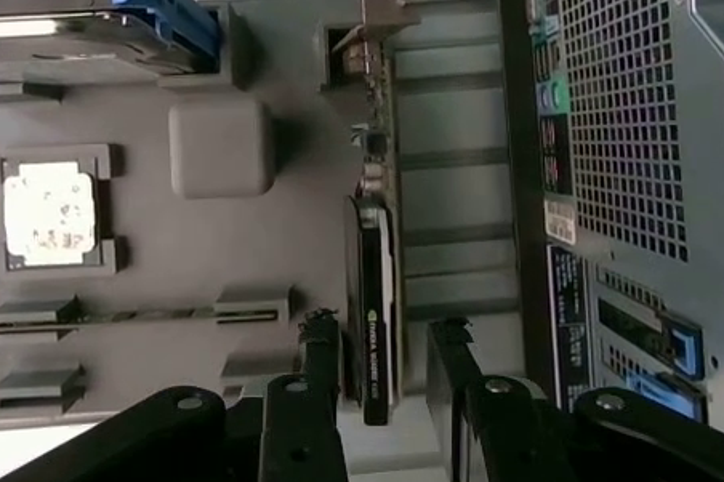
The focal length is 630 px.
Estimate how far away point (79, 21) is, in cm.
17.4
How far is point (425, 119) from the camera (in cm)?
33.0
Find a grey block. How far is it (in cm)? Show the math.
Position in the image: (223, 144)
Endpoints: (169, 152), (272, 146)
Span in the image = sqrt((272 - 169)**2 + (152 - 146)**2) = 103 px
Real span ~ 3.0 cm
Distance = focal length * real span / span in the image = 630 * 3.0 / 103 = 18.3 cm
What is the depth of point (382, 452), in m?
0.333
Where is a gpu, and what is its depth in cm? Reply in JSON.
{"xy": [375, 306], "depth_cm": 24.9}
